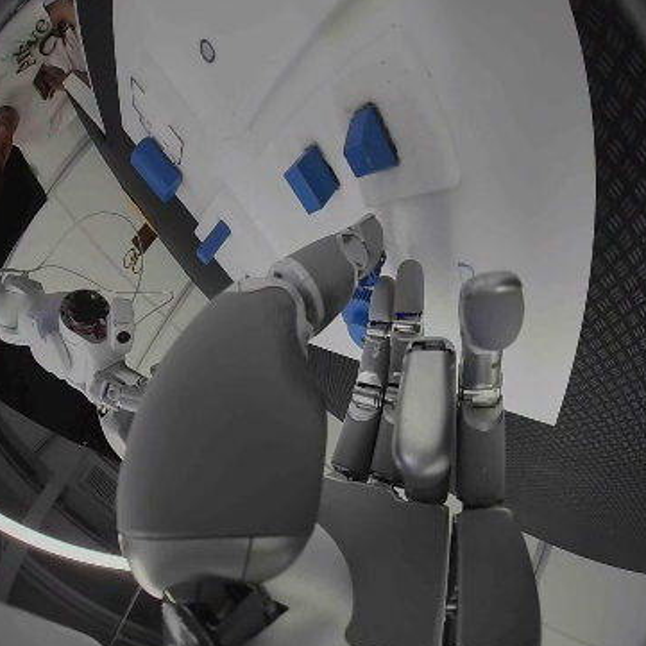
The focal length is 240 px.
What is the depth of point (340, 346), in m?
0.311
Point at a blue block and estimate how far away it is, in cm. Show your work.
Location: (310, 178)
Endpoints: (298, 159), (326, 200)
Apparent size = √((326 − 298)² + (200 − 159)²) = 50 px
Actual size ≈ 2.1 cm
Distance = focal length × actual size ÷ apparent size = 240 × 2.1 ÷ 50 = 10.1 cm
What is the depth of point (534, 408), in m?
0.139
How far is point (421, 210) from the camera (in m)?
0.104
